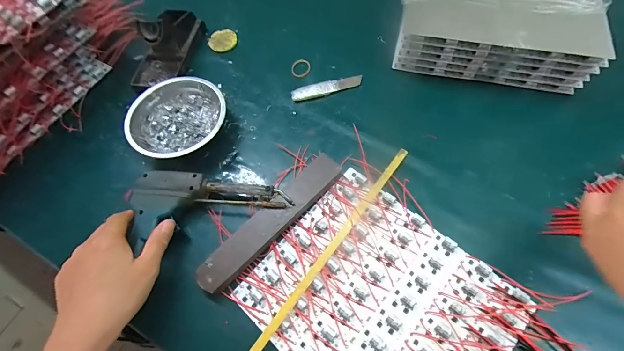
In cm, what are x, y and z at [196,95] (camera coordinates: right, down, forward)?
(-16.3, -11.3, 43.2)

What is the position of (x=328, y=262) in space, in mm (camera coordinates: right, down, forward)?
(17, 94, 330)

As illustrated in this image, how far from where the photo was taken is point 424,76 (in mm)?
441

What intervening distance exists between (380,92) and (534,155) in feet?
0.684

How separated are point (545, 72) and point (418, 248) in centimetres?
28.6

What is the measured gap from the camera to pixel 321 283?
12.70 inches

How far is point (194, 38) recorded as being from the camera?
0.478m

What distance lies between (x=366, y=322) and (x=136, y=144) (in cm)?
34.4

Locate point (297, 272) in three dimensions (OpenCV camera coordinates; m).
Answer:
(-0.016, 0.106, 0.335)

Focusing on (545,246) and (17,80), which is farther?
(17,80)

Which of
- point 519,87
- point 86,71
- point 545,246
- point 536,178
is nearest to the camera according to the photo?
point 545,246

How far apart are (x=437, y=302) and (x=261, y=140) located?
0.938ft

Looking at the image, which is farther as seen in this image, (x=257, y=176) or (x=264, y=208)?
(x=257, y=176)

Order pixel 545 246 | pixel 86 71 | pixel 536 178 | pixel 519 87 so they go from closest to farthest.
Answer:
pixel 545 246 < pixel 536 178 < pixel 519 87 < pixel 86 71

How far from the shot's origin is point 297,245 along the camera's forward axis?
346mm

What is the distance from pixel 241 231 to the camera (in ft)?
1.132

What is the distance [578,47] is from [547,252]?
9.65 inches

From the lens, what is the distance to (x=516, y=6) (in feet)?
1.259

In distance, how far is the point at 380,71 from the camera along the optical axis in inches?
17.65

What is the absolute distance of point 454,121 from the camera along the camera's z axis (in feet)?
1.316

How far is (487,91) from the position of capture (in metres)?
0.419

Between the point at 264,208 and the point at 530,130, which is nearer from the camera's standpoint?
the point at 264,208

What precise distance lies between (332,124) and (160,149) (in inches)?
9.13
